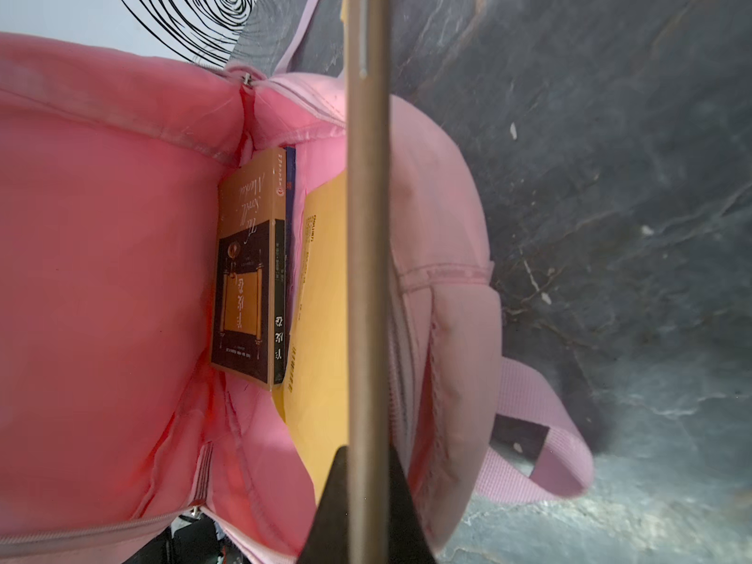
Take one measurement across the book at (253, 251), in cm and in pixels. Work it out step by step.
Actual size ≈ 14.2 cm
Opposite edges: (247, 378), (258, 155)
Size in the image = √((258 - 247)² + (378 - 155)²) = 223 px
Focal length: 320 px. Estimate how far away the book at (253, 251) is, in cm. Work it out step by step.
Distance from the camera = focal length × actual size / size in the image = 320 × 14.2 / 223 = 20.4 cm
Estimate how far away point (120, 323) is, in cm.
20.8
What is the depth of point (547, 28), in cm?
16.5
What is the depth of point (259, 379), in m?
0.20
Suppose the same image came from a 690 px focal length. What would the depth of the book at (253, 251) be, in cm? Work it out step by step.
Distance from the camera = focal length × actual size / size in the image = 690 × 14.2 / 223 = 43.9 cm
